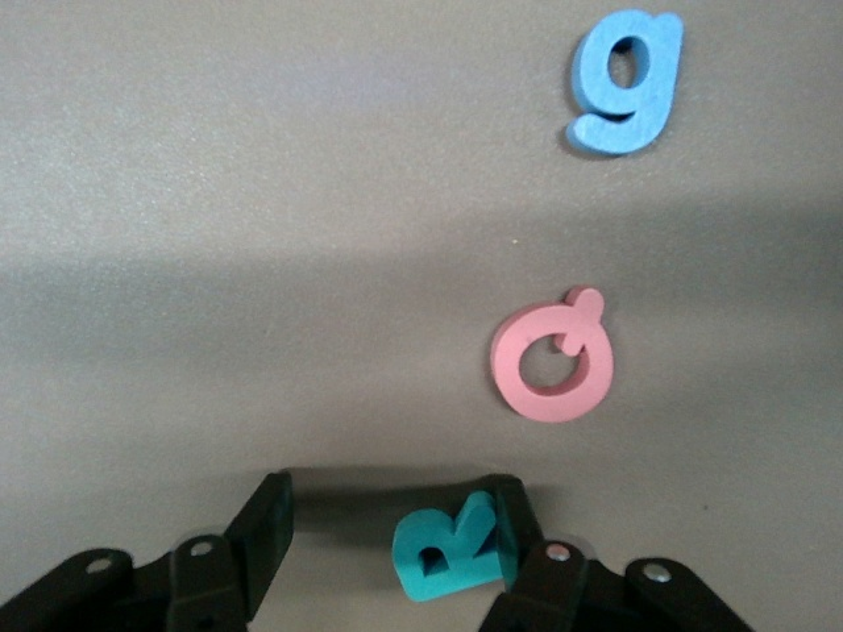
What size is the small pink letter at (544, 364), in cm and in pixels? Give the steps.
Real span ≈ 3.2 cm
Edges: (496, 384), (608, 340)
Span in pixels = sqrt((608 - 496)^2 + (384 - 340)^2) = 120 px
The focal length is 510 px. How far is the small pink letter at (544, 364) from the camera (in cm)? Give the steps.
Distance from the camera = focal length * real span / span in pixels = 510 * 3.2 / 120 = 13.6 cm
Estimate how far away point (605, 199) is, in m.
0.136
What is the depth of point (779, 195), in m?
0.135
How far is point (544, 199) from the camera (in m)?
0.136
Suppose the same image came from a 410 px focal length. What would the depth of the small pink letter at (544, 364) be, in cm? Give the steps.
Distance from the camera = focal length * real span / span in pixels = 410 * 3.2 / 120 = 10.9 cm
